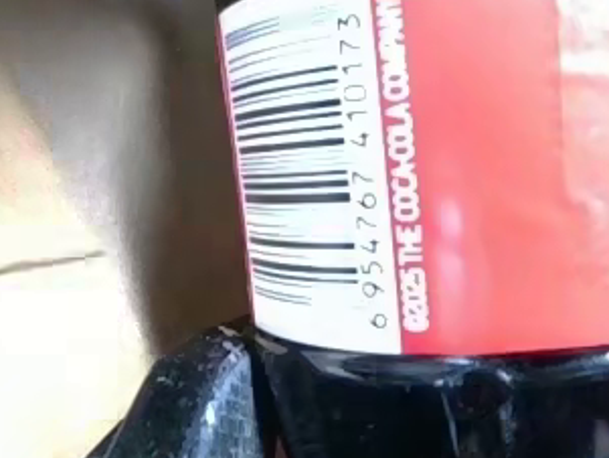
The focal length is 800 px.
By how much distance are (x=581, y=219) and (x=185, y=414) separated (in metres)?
0.040

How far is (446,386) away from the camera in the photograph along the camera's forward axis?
0.068 meters

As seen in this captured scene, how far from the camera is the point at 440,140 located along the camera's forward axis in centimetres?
6.6

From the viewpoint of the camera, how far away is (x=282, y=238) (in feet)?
0.251

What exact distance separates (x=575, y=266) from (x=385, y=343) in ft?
0.059

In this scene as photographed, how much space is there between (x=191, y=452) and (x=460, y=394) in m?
0.024

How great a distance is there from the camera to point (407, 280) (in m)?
0.068

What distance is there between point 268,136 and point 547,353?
32 mm

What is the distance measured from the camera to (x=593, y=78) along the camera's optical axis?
0.207 feet

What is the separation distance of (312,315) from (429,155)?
0.063ft

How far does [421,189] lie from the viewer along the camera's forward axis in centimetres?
6.7

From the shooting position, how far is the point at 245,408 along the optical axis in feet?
0.270

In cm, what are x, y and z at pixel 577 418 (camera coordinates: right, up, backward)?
(2.4, -1.6, -6.6)

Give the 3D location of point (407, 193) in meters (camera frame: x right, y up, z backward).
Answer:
(0.009, 0.003, -0.067)

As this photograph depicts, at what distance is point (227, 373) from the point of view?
0.264ft

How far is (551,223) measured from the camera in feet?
0.212

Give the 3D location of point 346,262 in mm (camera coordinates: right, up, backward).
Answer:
(4, -3, -71)

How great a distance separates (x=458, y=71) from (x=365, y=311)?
2.2cm
